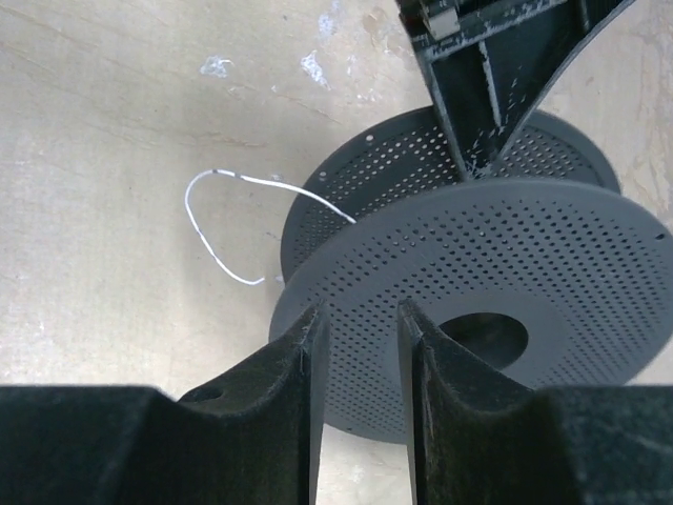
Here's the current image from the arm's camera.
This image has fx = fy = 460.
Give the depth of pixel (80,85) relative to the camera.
0.299m
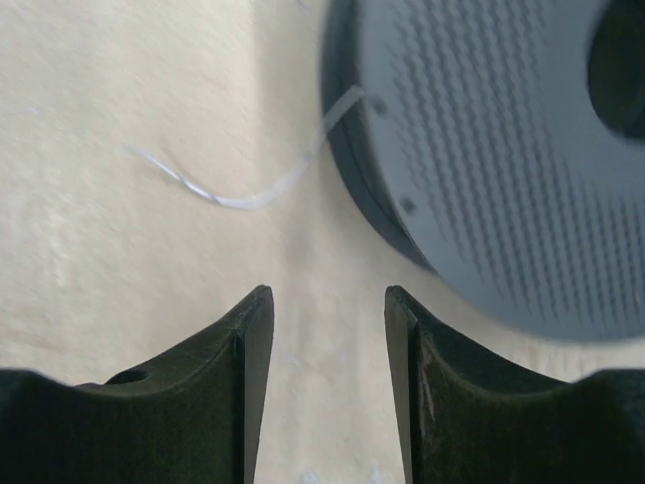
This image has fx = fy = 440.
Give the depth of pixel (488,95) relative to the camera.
0.126m
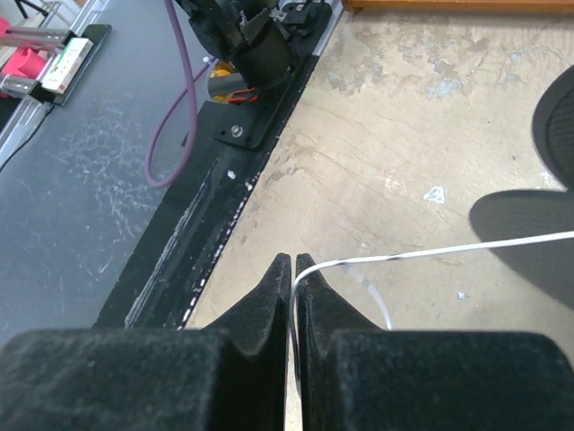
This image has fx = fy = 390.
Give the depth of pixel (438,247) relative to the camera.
0.307m
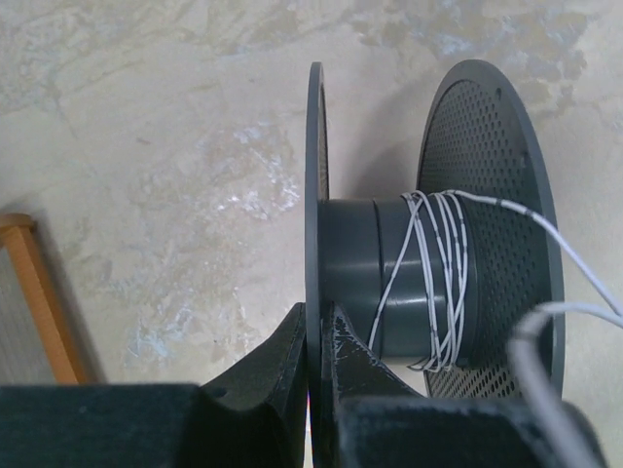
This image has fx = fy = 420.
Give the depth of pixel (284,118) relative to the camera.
0.326m
